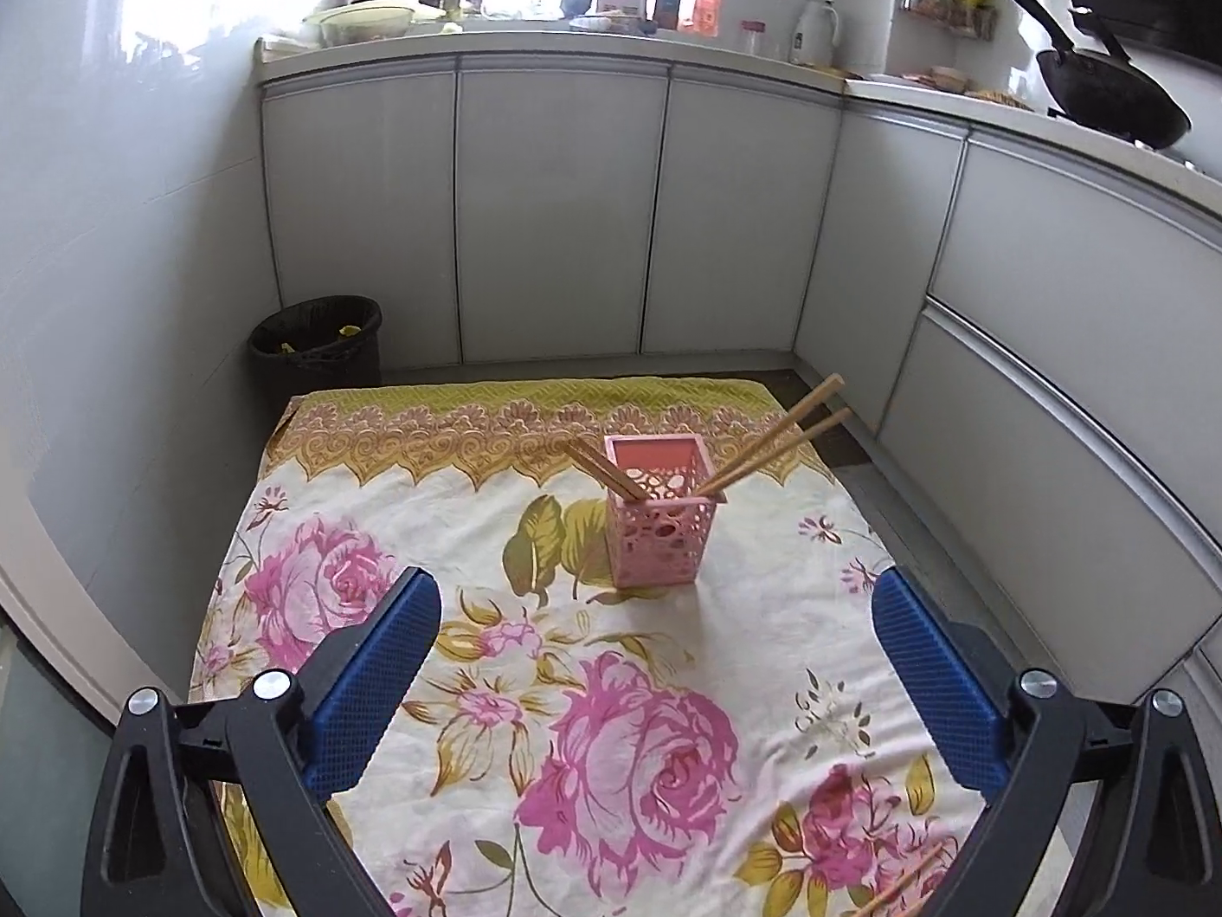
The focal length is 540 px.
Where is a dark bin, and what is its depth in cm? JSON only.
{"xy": [324, 361], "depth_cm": 71.7}
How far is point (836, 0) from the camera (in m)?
1.24
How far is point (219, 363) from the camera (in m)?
0.64
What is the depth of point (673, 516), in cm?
38.1
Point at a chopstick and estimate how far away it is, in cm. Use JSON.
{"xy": [719, 481], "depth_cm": 36.6}
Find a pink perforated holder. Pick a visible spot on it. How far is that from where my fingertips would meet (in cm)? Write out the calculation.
Where the fingertips would meet: pixel (658, 564), depth ~ 13.1 cm
Pink perforated holder: pixel (657, 540), depth ~ 39.2 cm
Ahead = object depth - fingertip depth = 39.2 - 13.1 = 26.1 cm
Right of the fingertips ~ -0.2 cm
Down from the fingertips ~ 5.1 cm
Total distance = sqrt(ahead**2 + right**2 + down**2) = sqrt(26.1**2 + (-0.2)**2 + 5.1**2) = 26.6 cm
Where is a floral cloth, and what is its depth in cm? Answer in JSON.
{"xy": [604, 779], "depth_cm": 28.6}
